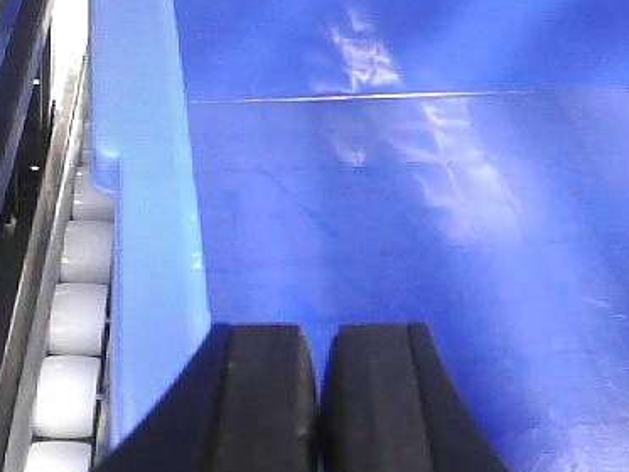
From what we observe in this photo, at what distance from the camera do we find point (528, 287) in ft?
1.338

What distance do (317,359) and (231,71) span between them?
0.537 feet

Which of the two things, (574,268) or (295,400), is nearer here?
(295,400)

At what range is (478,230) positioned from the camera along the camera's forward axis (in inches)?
16.73

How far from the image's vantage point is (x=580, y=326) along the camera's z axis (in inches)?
15.69

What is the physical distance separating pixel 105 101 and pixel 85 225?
0.245m

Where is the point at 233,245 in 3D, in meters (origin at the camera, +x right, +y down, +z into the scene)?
(-0.038, 0.004, 0.397)

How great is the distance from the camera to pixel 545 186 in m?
0.450

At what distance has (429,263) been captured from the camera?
406 millimetres

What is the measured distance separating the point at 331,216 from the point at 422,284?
0.185 feet

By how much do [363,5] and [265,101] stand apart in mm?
79

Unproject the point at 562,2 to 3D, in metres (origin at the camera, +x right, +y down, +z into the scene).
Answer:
(0.136, -0.128, 0.447)

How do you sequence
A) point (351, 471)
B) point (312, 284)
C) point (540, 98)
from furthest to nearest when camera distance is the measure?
point (540, 98)
point (312, 284)
point (351, 471)

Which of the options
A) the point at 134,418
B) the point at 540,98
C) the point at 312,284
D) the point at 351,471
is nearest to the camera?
the point at 351,471

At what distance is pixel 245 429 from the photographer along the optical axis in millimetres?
92

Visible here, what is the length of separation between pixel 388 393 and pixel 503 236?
33.9 centimetres

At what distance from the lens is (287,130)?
0.448m

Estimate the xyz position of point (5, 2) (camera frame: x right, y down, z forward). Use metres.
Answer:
(-0.174, -0.132, 0.458)

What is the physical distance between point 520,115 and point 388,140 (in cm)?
8.5

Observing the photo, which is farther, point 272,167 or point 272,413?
point 272,167

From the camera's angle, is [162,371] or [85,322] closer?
[162,371]

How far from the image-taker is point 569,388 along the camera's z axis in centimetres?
37.6

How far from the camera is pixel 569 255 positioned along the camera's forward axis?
16.69 inches
